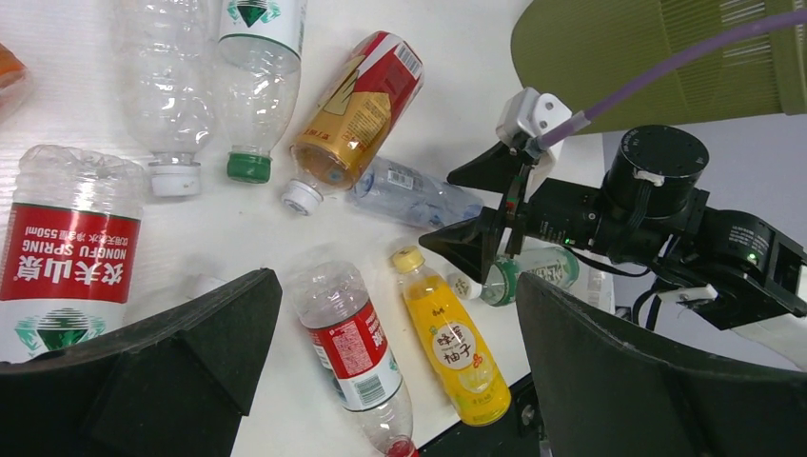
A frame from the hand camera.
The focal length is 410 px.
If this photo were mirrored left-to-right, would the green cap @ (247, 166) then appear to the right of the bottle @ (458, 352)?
Yes.

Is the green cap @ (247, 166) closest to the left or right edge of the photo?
Left.

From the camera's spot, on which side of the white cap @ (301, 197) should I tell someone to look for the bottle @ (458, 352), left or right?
Right.

